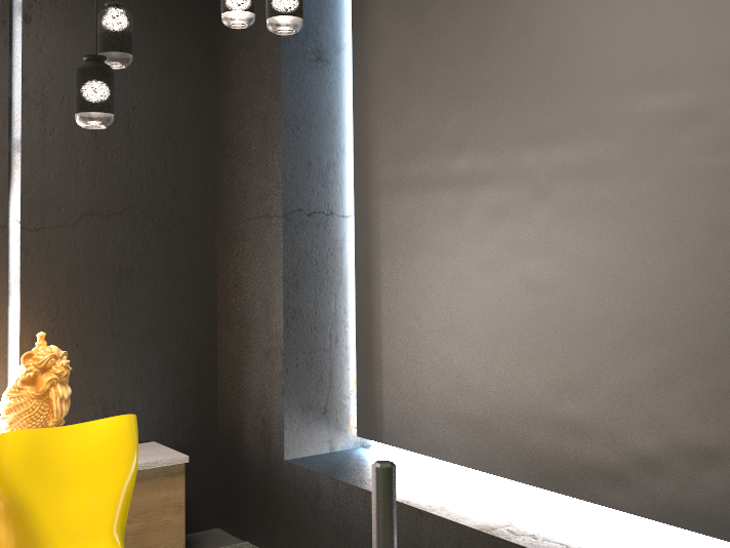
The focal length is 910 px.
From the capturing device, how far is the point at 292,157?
457 centimetres

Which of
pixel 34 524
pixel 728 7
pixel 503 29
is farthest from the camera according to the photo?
pixel 503 29

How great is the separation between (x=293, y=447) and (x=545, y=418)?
1383 mm

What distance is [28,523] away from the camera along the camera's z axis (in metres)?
3.34

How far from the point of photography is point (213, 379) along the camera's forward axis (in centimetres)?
510

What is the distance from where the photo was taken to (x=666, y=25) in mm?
3282

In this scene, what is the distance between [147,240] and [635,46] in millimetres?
2687

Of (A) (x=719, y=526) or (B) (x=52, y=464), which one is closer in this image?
(A) (x=719, y=526)

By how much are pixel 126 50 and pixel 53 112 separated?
1585mm

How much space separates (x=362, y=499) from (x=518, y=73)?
6.45 feet

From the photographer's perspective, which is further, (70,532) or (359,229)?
(359,229)

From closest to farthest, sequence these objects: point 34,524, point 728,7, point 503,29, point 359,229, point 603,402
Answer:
point 728,7
point 34,524
point 603,402
point 503,29
point 359,229

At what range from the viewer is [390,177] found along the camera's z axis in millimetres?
4531

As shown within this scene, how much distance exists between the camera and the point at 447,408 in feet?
14.0

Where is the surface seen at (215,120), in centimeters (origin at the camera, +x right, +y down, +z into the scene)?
(-85, -87, 505)

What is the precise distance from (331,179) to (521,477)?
1755 millimetres

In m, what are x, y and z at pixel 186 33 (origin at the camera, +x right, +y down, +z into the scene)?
(-1.00, -1.34, 4.92)

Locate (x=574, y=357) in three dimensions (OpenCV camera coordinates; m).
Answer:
(0.82, 0.32, 3.68)

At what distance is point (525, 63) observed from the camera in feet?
12.5

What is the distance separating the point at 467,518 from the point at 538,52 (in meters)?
1.89

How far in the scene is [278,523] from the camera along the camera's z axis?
465cm

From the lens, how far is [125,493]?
3.61 m

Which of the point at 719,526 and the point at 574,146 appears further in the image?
the point at 574,146
